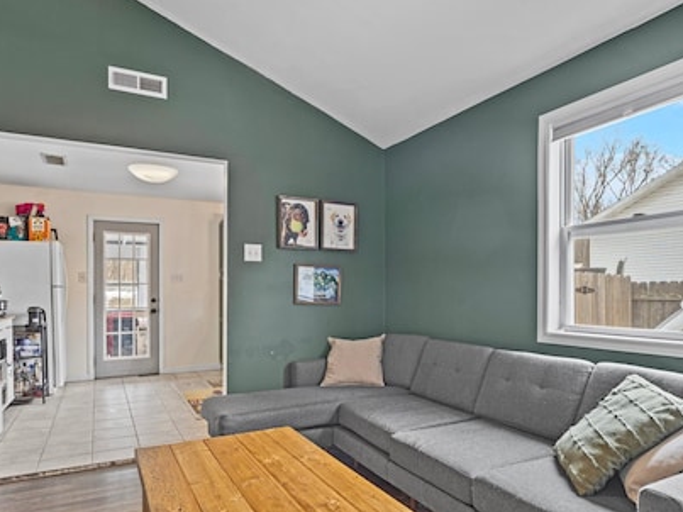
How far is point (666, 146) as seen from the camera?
236 centimetres

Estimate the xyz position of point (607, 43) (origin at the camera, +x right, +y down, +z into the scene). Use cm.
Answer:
(141, -111, 256)

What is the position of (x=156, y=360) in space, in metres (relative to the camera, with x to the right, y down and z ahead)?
(-2.51, 1.45, 6.68)

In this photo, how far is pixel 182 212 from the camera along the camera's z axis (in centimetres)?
692

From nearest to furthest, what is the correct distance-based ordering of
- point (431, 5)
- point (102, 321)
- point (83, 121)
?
point (431, 5) → point (83, 121) → point (102, 321)

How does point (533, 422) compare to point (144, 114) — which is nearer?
point (533, 422)

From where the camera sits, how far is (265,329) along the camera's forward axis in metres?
3.81

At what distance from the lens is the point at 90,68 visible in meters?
3.40

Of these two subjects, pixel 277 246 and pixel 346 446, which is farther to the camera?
pixel 277 246

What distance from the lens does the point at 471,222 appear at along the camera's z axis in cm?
343

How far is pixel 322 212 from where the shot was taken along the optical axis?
13.4ft

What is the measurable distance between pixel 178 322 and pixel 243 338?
3441mm

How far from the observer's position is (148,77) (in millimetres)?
3543

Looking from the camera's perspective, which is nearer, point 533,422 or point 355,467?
point 533,422

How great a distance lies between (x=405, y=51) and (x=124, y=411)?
400 centimetres

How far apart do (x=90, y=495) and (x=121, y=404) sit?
7.46 ft

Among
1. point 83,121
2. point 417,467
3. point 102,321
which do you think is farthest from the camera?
point 102,321

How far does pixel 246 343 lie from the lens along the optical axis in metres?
3.73

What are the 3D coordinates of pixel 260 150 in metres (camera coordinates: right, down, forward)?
(-0.63, -0.81, 3.91)

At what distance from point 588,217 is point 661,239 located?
46cm

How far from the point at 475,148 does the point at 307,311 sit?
5.97ft

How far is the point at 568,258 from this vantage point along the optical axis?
2.80m
